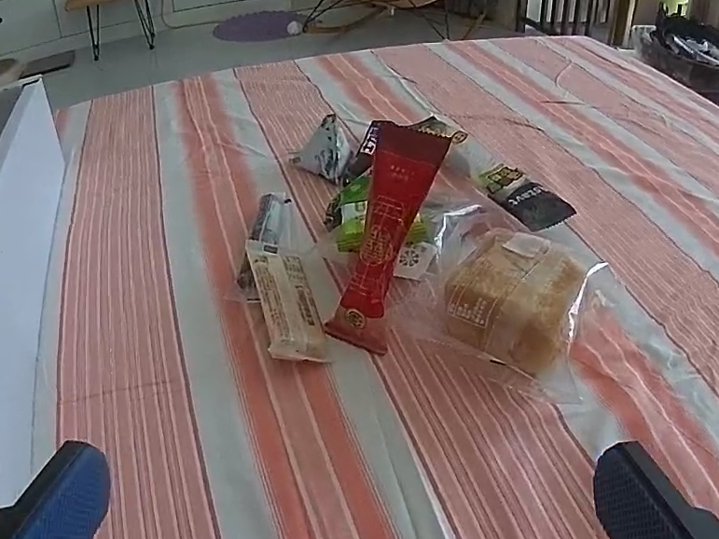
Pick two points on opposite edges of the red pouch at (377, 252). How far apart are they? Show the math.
True span ~ 13.1 cm
Opposite edges: (350, 342), (416, 130)
Span in the image = sqrt((416 - 350)**2 + (342 - 130)**2) = 222 px
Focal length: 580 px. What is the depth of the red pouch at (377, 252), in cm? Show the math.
Distance from the camera = focal length * true span / span in the image = 580 * 13.1 / 222 = 34.2 cm
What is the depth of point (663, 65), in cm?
88.9
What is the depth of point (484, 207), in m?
0.45
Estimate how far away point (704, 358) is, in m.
0.32
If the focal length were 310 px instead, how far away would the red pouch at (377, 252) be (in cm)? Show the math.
Distance from the camera = focal length * true span / span in the image = 310 * 13.1 / 222 = 18.3 cm
